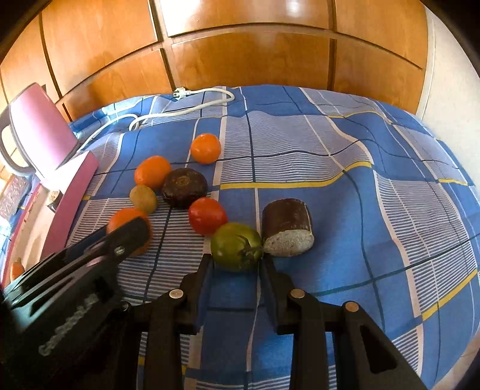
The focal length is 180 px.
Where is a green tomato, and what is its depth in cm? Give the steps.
Position in the image: (235, 250)
Opposite edges: (210, 247), (262, 247)
Span in the image = 262 - 210 = 52 px
Physical span ~ 3.3 cm
Distance = focal length * physical span / span in the image = 180 * 3.3 / 52 = 11.4 cm
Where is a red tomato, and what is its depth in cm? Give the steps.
Position in the image: (207, 215)
Opposite edges: (191, 227), (219, 204)
Span in the image = sqrt((219 - 191)**2 + (227 - 204)**2) = 36 px
Physical span ~ 2.8 cm
Distance = focal length * physical span / span in the image = 180 * 2.8 / 36 = 14.0 cm
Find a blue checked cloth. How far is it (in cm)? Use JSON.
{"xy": [345, 156], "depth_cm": 17.8}
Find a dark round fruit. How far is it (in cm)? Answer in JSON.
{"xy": [184, 187], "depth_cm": 15.6}
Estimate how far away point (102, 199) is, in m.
0.19
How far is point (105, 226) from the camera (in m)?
0.13
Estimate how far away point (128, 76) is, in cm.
31.9
